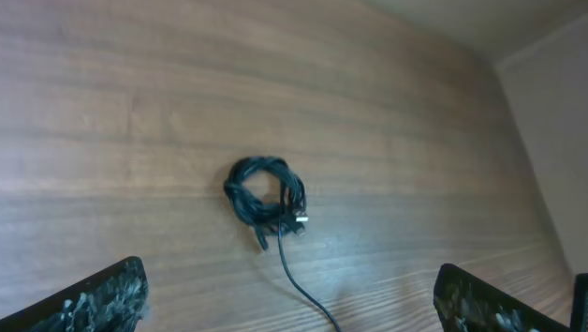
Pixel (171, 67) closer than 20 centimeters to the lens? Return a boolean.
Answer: false
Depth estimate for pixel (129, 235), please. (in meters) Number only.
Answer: 0.259
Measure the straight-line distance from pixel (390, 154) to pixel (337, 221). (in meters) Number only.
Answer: 0.168
